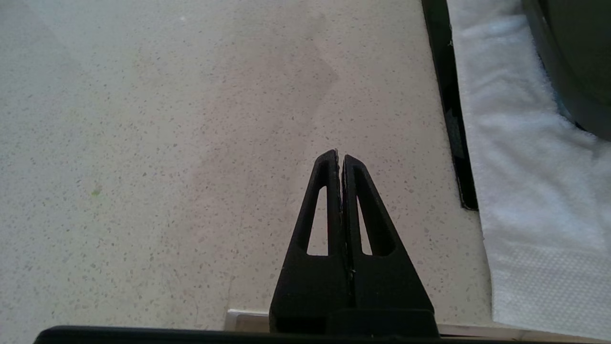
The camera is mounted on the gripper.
Checking: how far is the white cloth at (524, 191) from my camera right now? 285 mm.
whats closer to the camera the spot at pixel (133, 258) or the spot at pixel (433, 111) The spot at pixel (133, 258).
Please verify whether the lens is less than 400 mm from the spot at pixel (483, 234). (yes/no) Yes.
When you look at this picture and think about how far things are from the camera, which would you say is nearer, the spot at pixel (539, 149) or the spot at pixel (137, 55)? The spot at pixel (539, 149).
